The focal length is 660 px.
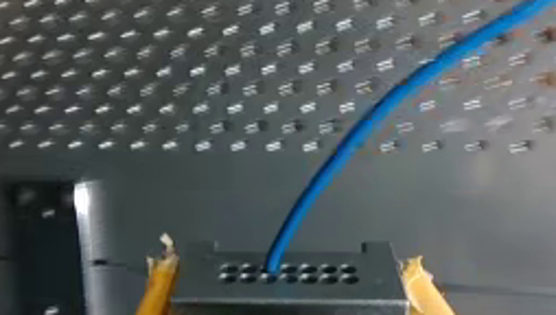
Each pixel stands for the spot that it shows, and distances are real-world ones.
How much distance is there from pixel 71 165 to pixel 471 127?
0.731 ft

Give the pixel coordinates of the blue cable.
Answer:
(423,75)

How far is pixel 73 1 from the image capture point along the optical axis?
0.371 metres

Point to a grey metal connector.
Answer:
[283, 292]

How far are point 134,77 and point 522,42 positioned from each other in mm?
199

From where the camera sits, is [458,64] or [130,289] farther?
[130,289]

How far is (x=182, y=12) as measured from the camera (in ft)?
1.154

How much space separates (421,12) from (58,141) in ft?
0.703

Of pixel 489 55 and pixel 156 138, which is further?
pixel 156 138

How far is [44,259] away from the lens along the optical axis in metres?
0.390

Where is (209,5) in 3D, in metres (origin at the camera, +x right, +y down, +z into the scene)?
(-0.036, -0.079, 0.347)

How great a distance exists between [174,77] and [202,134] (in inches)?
1.35

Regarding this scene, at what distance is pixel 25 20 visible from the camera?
0.382 m

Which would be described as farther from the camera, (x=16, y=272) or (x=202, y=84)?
(x=16, y=272)

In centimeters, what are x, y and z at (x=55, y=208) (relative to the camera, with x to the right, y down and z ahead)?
(-12.9, 3.0, 38.3)

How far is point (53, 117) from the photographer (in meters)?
0.382

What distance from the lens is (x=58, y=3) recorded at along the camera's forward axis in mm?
374

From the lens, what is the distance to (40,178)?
0.387 m

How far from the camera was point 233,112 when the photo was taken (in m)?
0.348
